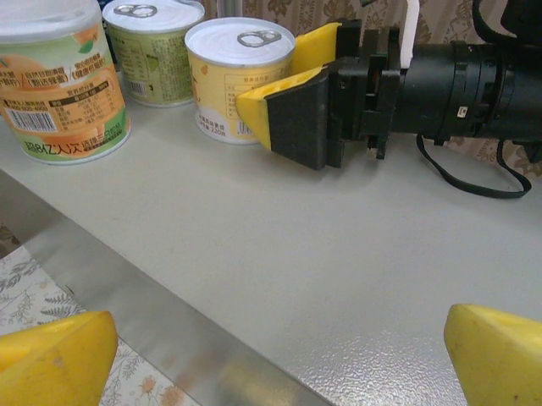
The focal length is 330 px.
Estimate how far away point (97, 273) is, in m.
0.25
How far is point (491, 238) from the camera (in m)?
0.20
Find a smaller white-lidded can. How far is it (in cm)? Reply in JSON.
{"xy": [238, 54], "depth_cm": 21.2}
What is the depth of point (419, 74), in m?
0.19
